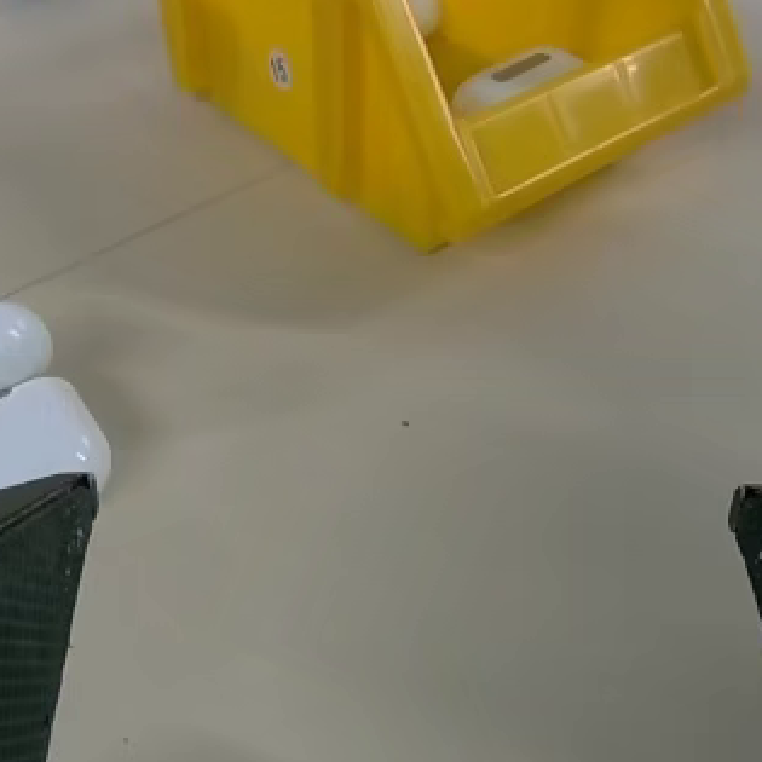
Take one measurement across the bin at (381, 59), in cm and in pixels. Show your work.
Actual span ≈ 19.8 cm
Endpoints: (172, 59), (743, 59)
Apparent span = 743 − 172 = 571 px
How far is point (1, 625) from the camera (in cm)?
7.5
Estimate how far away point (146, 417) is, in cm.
25.3
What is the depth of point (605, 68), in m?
0.281
